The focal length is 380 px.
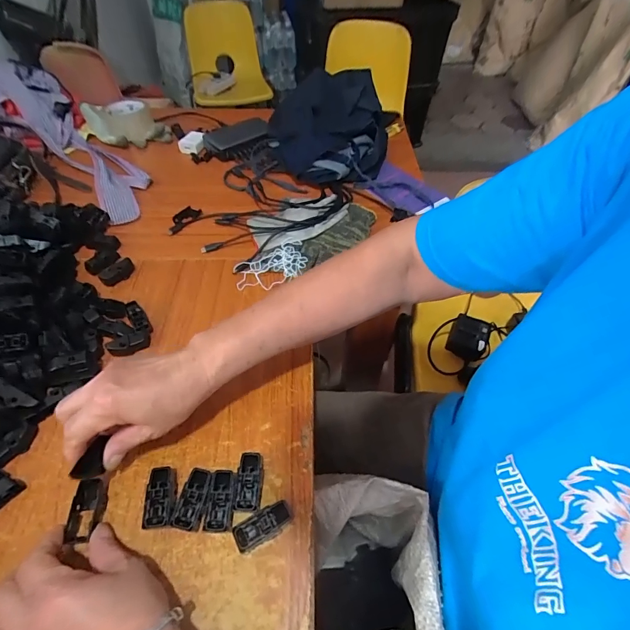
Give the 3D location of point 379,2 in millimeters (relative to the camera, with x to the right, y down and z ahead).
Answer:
(310, -1497, 1799)

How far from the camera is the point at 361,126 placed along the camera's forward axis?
70.3 centimetres

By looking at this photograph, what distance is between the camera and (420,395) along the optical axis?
52.9cm

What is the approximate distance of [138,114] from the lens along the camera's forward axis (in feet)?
2.485

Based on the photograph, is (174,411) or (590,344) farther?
(174,411)

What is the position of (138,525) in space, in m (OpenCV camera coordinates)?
(-0.157, 0.186, 0.333)

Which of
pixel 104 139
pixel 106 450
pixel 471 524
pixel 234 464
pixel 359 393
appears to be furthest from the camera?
pixel 104 139

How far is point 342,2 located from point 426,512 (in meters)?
2.134

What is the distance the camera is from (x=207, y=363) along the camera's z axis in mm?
328

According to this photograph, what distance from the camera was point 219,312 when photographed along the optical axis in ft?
1.598

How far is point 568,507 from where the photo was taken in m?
0.229

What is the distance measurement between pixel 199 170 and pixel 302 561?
0.646 m

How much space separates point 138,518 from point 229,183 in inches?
20.94

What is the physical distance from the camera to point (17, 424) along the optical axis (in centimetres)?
36.9

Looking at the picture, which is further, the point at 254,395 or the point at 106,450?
the point at 254,395

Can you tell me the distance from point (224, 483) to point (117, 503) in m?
0.101

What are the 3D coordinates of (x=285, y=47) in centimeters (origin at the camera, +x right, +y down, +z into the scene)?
(-18.5, -170.2, 239.0)

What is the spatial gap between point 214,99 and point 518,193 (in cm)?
178.3

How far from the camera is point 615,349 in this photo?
21.4 cm

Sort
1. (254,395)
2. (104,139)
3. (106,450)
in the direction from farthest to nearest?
1. (104,139)
2. (254,395)
3. (106,450)

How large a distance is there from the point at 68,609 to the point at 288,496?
0.174 meters

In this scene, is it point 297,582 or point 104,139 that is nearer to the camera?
point 297,582

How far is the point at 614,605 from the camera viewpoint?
0.190 m
